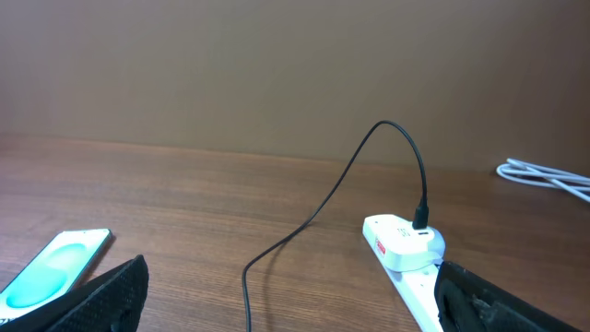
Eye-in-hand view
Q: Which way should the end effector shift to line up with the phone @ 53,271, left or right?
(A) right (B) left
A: (B) left
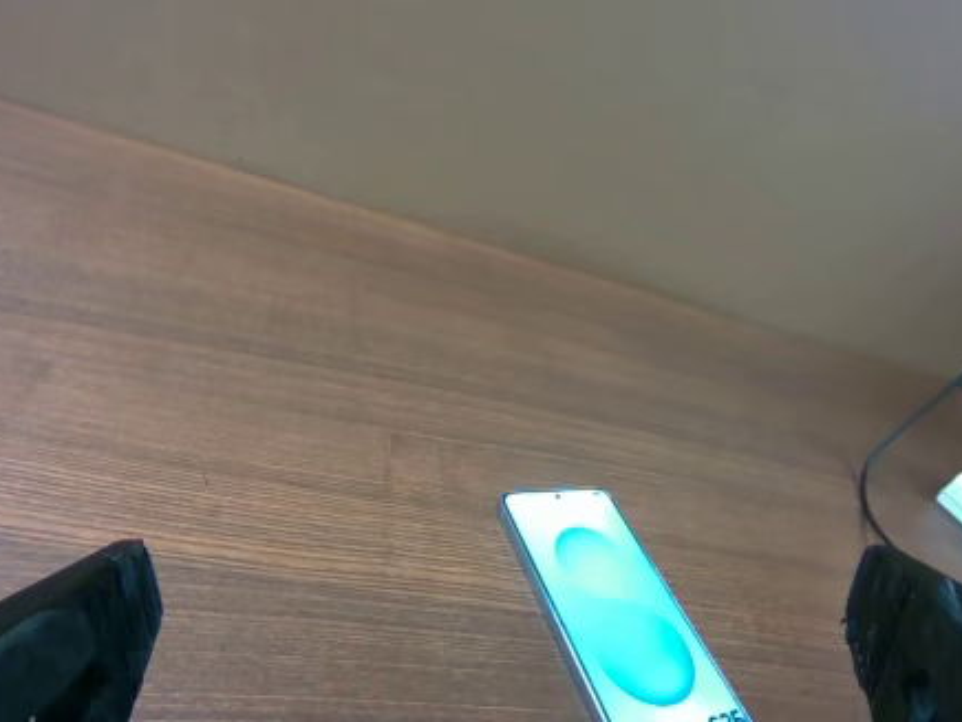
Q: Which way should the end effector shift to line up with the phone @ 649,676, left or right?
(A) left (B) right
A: (B) right
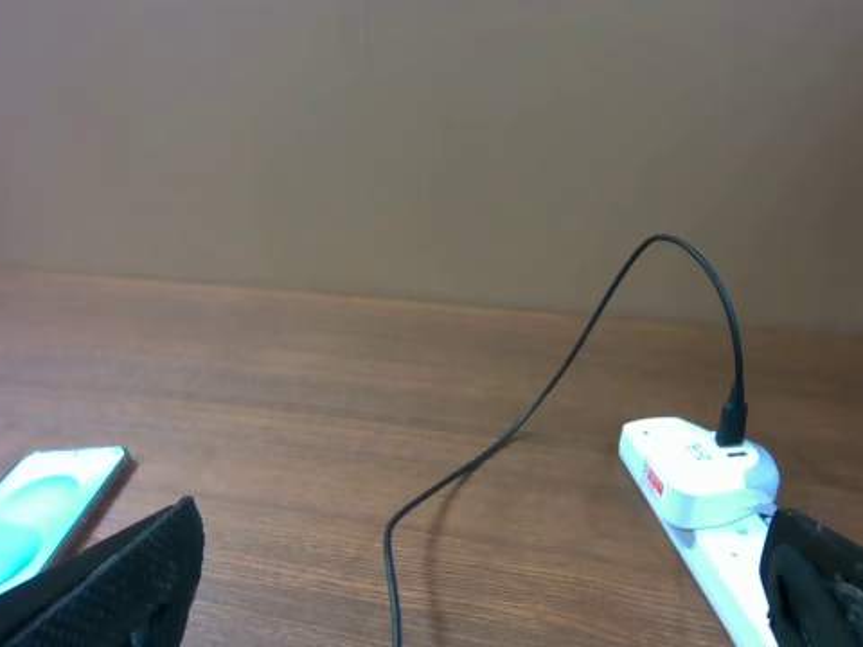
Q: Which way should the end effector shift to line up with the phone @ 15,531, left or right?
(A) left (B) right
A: (A) left
